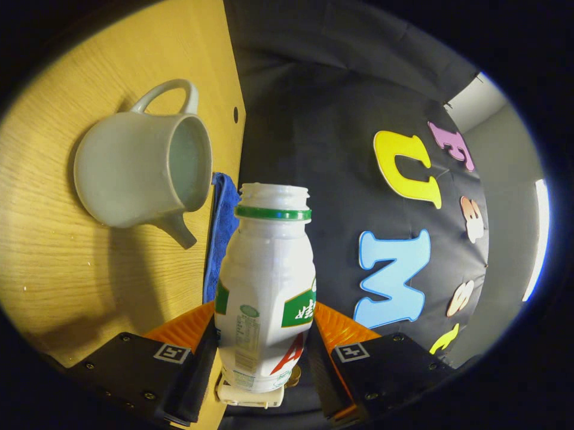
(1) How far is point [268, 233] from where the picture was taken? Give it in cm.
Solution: 8.4cm
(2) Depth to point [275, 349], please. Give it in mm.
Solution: 80mm
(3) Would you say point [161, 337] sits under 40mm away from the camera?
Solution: No
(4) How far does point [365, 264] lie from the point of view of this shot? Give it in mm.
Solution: 473mm
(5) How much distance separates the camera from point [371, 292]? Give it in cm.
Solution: 45.7cm
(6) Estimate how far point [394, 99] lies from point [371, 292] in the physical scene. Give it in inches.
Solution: 32.8in
